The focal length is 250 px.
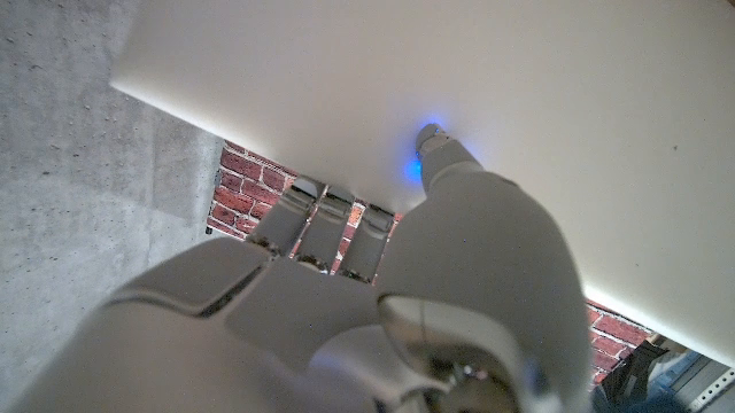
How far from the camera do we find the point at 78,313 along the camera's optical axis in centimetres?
65.7

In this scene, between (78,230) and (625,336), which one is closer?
(78,230)

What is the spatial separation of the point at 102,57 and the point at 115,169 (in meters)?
0.228

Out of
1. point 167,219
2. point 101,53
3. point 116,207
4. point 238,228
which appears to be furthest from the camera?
point 238,228

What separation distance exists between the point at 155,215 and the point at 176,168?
0.145 m

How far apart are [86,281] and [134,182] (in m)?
0.254

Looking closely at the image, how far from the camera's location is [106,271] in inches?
27.06

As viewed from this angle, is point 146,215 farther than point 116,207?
Yes

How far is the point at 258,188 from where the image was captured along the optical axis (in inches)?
35.28

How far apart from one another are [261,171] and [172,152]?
0.797ft

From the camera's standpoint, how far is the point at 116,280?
2.394ft

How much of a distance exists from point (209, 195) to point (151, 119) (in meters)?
0.328

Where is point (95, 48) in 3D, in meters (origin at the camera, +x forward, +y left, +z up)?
(0.503, 0.542, 0.303)

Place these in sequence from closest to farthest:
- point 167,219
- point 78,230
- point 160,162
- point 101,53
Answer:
point 101,53, point 78,230, point 160,162, point 167,219

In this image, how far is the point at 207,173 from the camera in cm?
91.4

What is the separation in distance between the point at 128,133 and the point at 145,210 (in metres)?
0.218

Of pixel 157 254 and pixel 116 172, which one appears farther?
pixel 157 254

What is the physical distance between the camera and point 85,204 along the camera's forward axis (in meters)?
0.583

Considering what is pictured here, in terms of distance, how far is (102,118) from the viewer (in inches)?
21.83

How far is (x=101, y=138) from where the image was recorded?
1.857ft

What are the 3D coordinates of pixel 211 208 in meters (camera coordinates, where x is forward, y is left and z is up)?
(0.946, 0.593, 0.025)

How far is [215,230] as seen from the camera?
100.4 centimetres

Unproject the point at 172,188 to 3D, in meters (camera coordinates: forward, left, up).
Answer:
(0.805, 0.627, 0.078)
